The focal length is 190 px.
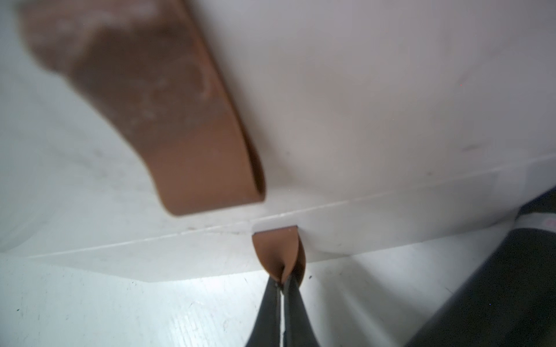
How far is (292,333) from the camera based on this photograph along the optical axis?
6.1 centimetres

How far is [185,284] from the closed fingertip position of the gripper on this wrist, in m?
0.083

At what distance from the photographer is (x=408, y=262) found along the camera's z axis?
0.114 m

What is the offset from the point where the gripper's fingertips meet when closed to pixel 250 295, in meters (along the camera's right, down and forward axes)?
(-0.019, 0.023, 0.029)

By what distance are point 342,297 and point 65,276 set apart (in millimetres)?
226

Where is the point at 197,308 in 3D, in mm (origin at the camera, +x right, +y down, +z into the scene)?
(-54, 84, 128)

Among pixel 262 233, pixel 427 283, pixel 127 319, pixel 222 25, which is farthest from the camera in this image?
pixel 127 319

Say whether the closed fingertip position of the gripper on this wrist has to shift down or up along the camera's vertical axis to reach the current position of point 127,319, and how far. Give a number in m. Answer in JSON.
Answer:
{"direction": "down", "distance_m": 0.046}

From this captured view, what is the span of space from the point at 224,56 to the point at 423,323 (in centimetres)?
14.1

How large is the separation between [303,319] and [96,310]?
0.172m

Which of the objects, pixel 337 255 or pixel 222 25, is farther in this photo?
pixel 337 255

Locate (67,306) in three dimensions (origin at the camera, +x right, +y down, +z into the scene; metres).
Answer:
(-0.166, 0.098, 0.152)

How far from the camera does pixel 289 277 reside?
0.280 ft

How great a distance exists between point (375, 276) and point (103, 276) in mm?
204

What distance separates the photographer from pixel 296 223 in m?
0.084

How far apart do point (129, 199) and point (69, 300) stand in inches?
7.00

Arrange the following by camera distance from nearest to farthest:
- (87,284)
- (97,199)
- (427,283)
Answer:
(97,199) → (427,283) → (87,284)

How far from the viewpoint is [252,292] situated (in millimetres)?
125

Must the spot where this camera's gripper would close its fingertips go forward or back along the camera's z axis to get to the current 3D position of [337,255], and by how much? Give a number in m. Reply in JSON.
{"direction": "forward", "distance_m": 0.025}

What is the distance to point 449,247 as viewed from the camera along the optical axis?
113 millimetres

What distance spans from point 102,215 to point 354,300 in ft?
0.410

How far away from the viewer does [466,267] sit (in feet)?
0.352

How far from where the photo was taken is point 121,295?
0.146m

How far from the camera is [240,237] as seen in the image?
9.0 centimetres

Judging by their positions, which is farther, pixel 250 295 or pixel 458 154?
pixel 250 295

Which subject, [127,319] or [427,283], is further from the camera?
[127,319]

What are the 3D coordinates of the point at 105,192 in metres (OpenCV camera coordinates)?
(-0.049, 0.005, 0.055)
